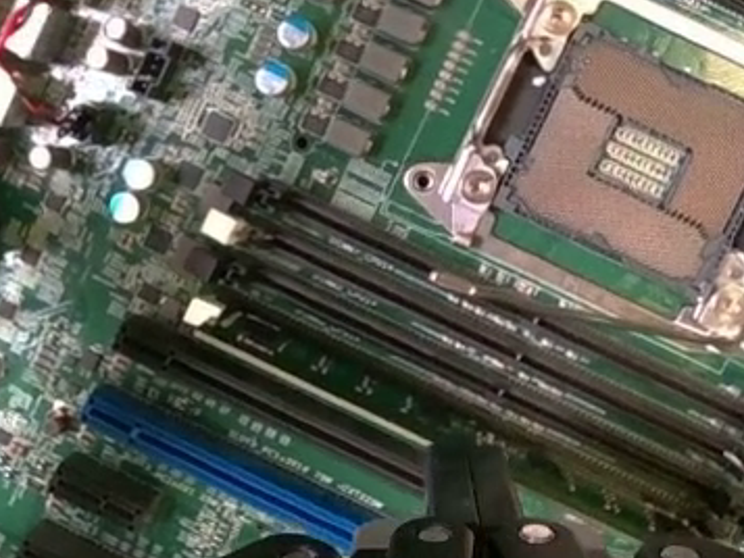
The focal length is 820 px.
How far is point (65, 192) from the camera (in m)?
0.215
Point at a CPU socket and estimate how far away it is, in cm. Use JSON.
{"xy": [636, 159], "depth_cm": 20.8}
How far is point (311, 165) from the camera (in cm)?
21.2
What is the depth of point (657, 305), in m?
0.210
